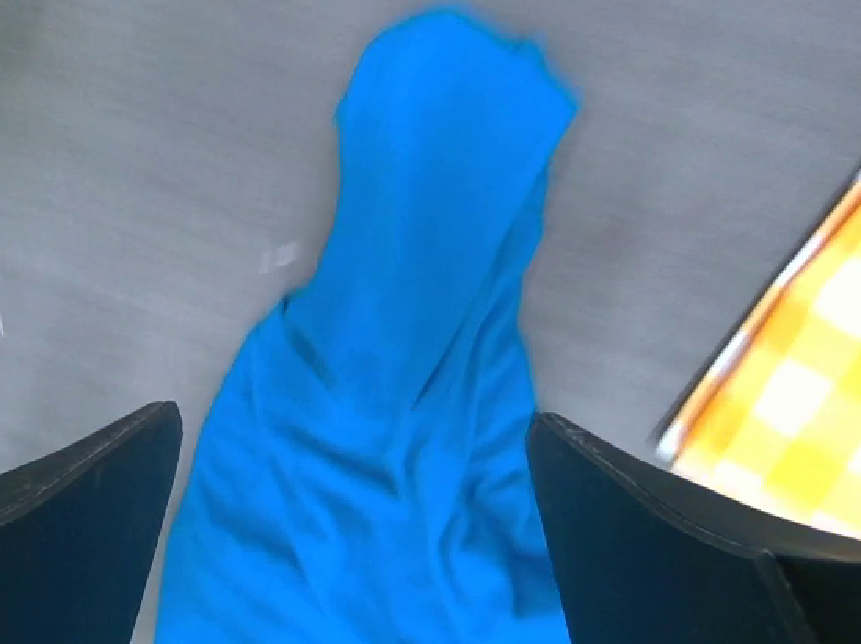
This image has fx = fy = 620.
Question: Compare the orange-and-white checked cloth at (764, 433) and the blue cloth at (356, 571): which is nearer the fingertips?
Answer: blue cloth

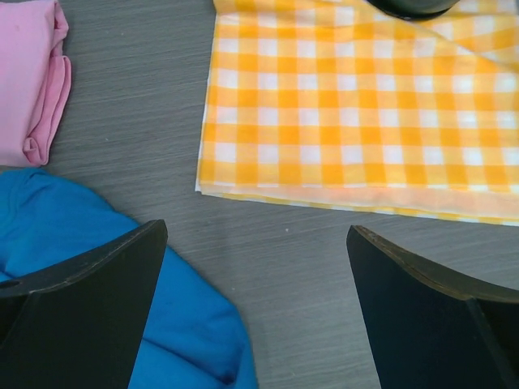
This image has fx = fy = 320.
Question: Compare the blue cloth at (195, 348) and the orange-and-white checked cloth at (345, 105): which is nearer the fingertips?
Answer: blue cloth

